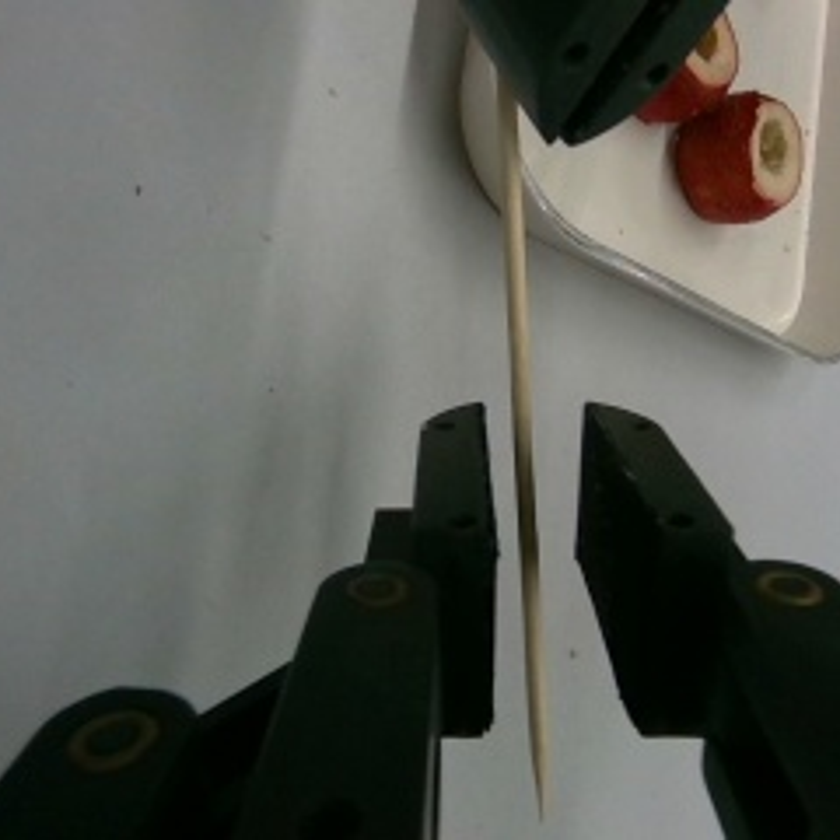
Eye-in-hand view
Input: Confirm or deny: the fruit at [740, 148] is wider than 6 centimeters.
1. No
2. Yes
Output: 1
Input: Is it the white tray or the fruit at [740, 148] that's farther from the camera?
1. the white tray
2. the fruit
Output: 1
